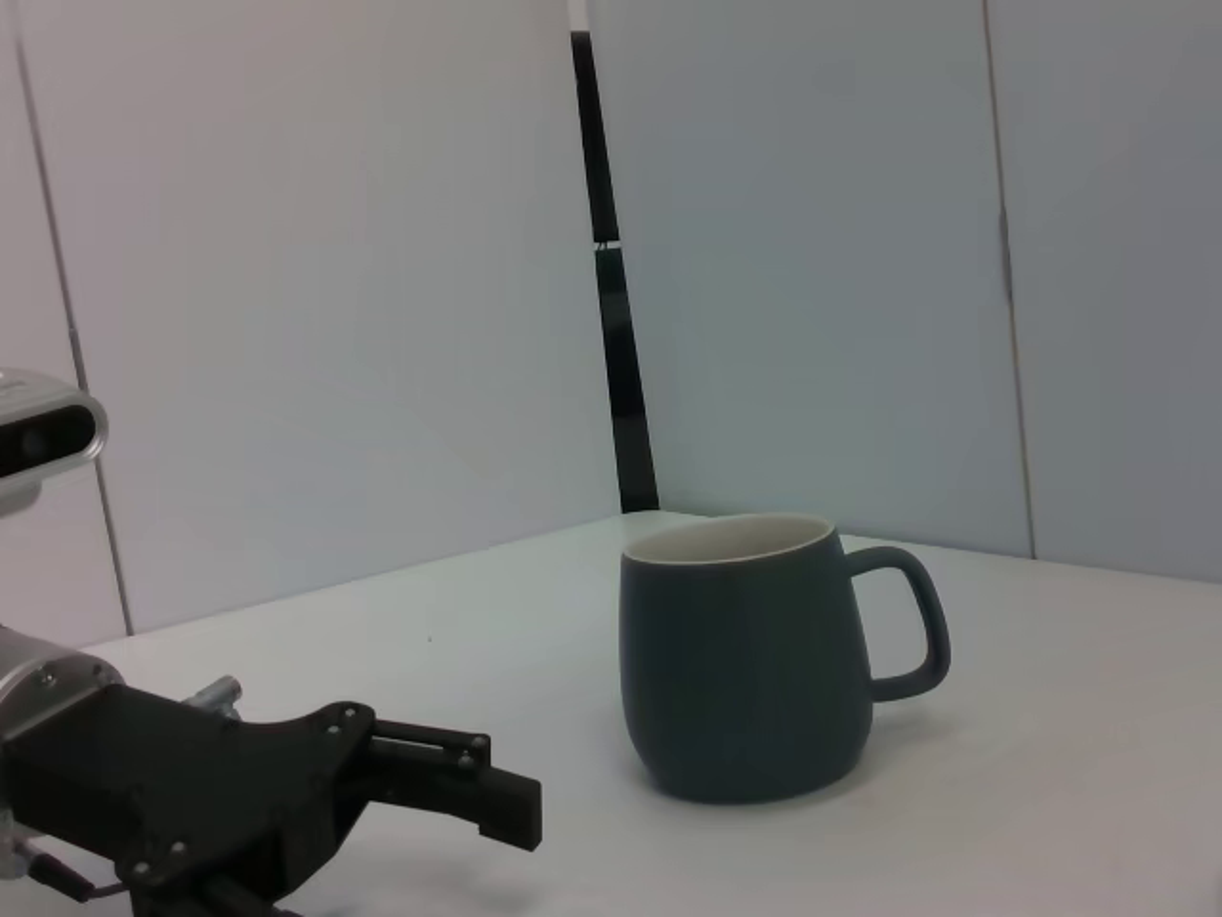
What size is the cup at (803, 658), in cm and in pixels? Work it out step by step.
True size ≈ 13.2 cm
Edges: (621, 658), (949, 658)
Size in the image = 949 − 621 = 328 px
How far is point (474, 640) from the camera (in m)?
0.67
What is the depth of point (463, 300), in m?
0.92
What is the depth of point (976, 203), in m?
0.67
